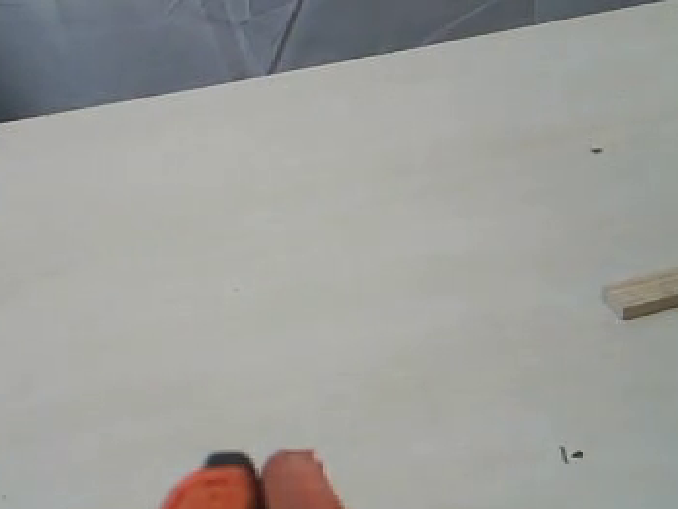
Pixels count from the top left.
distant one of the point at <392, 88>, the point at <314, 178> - the point at <392, 88>
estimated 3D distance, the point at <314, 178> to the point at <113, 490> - 24.4 centimetres
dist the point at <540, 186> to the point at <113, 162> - 25.6 centimetres
